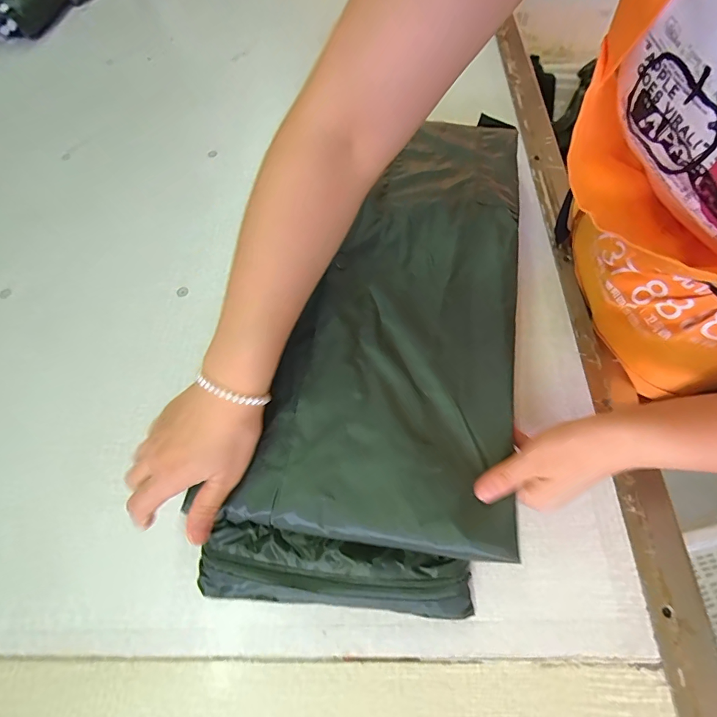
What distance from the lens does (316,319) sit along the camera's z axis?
0.345m

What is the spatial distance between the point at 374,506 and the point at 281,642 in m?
0.145

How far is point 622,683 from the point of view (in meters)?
0.299

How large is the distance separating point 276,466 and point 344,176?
223 millimetres

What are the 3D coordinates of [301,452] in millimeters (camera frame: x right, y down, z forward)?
(-46, 75, 306)

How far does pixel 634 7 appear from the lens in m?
0.173

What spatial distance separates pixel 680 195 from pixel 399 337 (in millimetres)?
207

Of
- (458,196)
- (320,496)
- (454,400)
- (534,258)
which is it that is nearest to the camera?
(320,496)

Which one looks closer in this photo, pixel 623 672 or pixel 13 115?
pixel 623 672

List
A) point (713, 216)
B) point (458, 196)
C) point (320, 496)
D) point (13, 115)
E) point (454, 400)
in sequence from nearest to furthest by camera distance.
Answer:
point (713, 216) → point (320, 496) → point (454, 400) → point (458, 196) → point (13, 115)

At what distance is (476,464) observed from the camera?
0.308 metres

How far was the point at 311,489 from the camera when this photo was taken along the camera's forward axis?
29.7cm

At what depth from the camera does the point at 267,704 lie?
29.8 cm

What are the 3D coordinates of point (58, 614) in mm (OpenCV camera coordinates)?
(-255, 218, 324)

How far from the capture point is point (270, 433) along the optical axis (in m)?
0.310

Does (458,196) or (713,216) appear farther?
(458,196)

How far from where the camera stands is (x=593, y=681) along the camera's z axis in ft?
0.983

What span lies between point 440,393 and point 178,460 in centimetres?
21.0

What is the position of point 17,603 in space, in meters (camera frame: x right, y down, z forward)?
(-0.294, 0.211, 0.328)

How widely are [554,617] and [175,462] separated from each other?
33.0cm

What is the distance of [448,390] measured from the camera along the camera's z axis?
0.329m

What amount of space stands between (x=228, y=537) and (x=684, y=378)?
0.435 meters

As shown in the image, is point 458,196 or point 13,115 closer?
point 458,196
